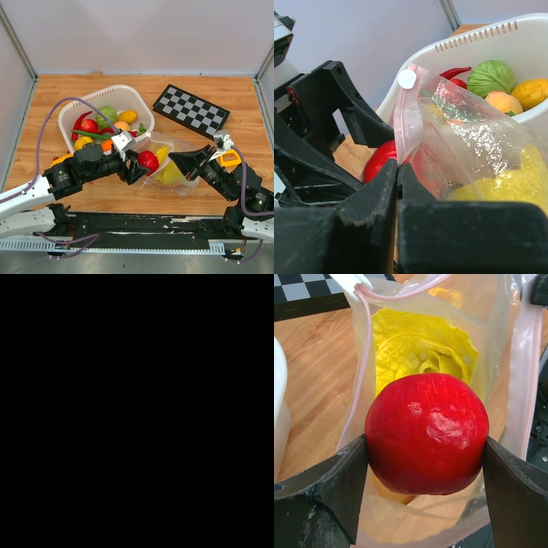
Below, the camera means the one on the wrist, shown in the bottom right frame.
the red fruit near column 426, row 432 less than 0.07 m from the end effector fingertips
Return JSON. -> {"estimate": true}
